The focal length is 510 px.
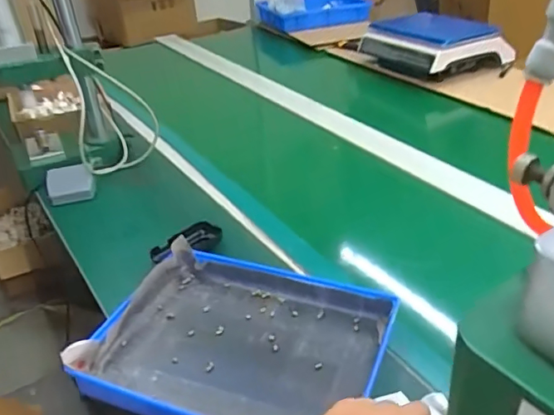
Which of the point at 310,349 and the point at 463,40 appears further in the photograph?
the point at 463,40

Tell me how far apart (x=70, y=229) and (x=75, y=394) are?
0.838m

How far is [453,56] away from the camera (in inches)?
54.24

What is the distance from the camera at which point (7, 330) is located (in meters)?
1.709

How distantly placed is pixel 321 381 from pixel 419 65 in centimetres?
109.9

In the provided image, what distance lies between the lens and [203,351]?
24.31 inches

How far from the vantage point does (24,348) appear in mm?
1616

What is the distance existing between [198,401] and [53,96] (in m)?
0.969

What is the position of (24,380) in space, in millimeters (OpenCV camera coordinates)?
(-748, 514, 1529)

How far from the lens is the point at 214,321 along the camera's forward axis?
655 millimetres

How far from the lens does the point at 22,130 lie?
115.0 cm

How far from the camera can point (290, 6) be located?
1.909 meters

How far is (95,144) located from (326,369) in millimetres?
726

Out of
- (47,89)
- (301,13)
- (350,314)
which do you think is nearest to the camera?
(350,314)

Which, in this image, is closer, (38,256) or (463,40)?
(463,40)

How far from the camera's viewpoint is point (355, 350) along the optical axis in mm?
596

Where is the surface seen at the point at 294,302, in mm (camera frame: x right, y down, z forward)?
(23, 126, 673)

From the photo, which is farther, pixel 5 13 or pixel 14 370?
pixel 14 370

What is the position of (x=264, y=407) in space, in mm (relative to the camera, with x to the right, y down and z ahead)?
(-13, 212, 537)

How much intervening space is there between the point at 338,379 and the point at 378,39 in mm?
1124

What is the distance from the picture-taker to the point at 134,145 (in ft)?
3.784

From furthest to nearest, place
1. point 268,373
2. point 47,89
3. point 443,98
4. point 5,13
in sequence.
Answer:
point 443,98
point 47,89
point 5,13
point 268,373

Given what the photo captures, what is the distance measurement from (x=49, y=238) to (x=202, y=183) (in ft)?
3.214
